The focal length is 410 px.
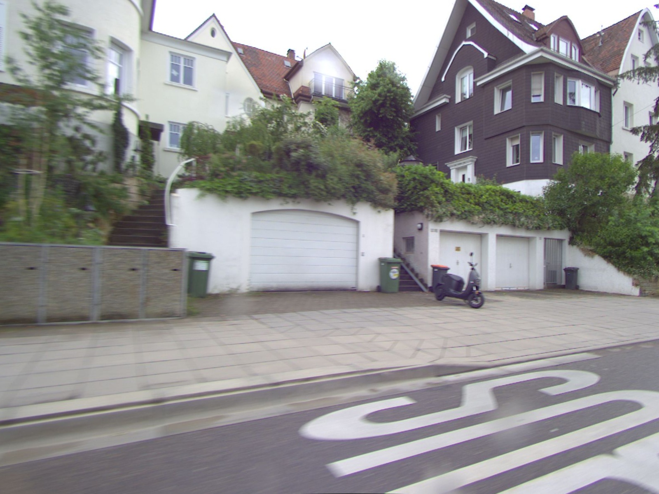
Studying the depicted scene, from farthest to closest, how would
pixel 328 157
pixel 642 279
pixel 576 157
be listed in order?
pixel 576 157 > pixel 642 279 > pixel 328 157

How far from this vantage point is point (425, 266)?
14.0 meters

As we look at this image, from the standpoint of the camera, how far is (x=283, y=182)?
11.5 metres

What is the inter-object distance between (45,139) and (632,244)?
1915cm

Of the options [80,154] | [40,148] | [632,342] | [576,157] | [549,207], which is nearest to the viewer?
[632,342]

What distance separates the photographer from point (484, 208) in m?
15.0

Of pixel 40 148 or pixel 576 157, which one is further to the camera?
pixel 576 157

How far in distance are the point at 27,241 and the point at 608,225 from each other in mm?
18327

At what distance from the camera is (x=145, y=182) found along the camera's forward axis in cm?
1213

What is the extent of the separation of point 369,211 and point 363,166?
1.43 m

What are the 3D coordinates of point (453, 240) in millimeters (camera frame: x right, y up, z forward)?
(4683, 226, 15001)

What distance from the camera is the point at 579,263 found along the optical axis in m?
17.0

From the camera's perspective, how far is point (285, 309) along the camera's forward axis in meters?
8.60

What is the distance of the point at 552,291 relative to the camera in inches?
564

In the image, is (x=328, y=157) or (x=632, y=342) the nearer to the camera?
(x=632, y=342)

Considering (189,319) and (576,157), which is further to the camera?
(576,157)

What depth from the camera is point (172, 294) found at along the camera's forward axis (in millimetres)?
7497

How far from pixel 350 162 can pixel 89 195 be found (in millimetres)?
6751

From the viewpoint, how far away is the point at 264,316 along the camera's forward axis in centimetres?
774

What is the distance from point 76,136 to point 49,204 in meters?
3.55

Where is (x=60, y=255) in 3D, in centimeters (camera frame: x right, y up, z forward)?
(-425, -14, 675)

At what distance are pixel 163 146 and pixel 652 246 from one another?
807 inches

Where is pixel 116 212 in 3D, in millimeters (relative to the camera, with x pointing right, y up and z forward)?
(-5469, 855, 10860)
